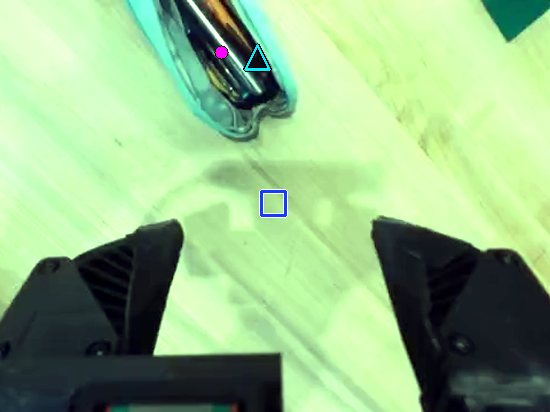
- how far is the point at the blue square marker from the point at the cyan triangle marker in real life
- 137 mm
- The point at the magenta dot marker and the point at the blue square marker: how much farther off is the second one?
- 66 mm
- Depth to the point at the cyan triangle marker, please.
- 350 mm
